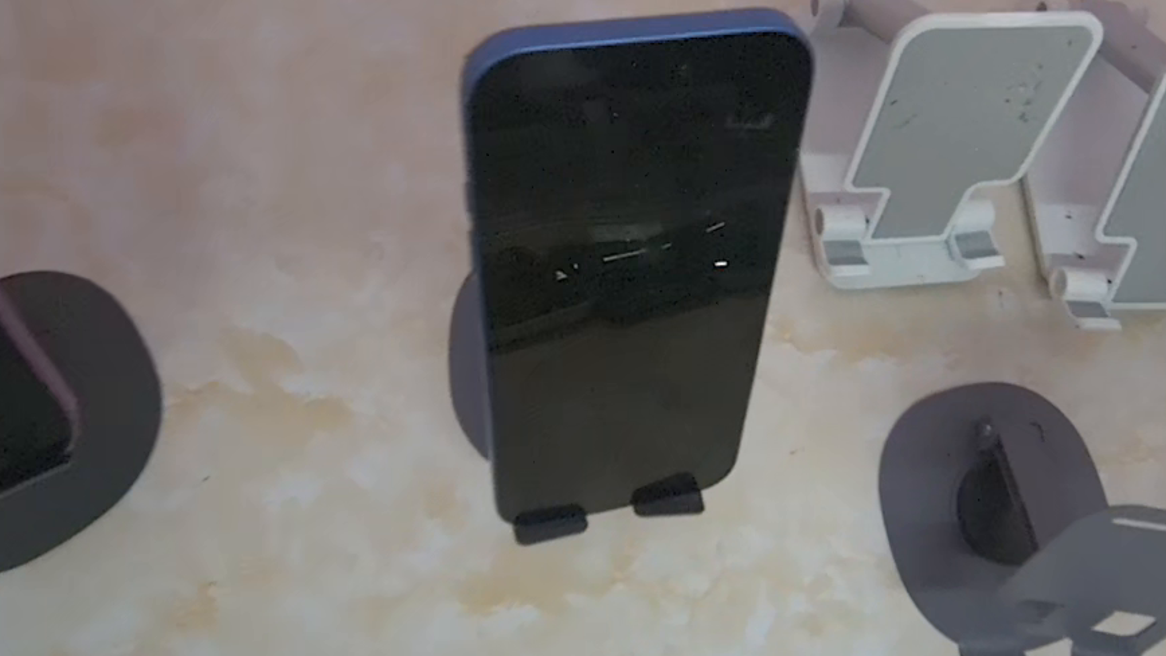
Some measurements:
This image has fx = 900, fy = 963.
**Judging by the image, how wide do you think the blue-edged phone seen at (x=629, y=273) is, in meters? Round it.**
approximately 0.07 m

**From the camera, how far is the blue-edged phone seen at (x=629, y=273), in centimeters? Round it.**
approximately 20 cm

